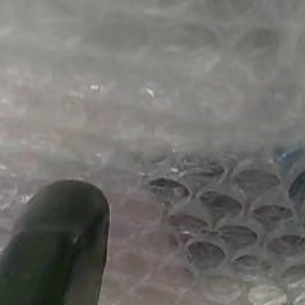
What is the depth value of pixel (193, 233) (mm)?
114 mm.
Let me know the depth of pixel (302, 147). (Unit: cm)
That's 11.2 cm.
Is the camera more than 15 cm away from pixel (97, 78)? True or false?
False.
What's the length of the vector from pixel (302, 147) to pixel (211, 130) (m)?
Just about 0.022 m.
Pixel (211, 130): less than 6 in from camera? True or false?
True.
